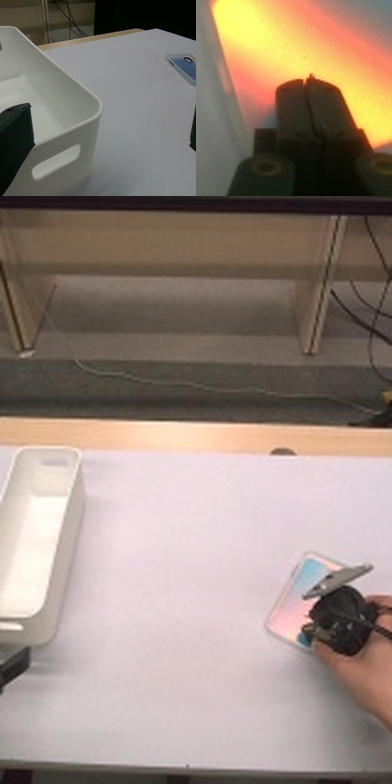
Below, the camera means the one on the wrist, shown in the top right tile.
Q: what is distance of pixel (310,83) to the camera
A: 11.9 centimetres
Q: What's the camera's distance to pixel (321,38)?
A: 14.6 centimetres
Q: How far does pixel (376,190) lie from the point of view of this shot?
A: 6.8 centimetres
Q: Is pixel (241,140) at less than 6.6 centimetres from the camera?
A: No
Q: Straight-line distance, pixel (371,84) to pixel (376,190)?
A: 8.3 centimetres
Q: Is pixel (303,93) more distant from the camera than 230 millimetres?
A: No
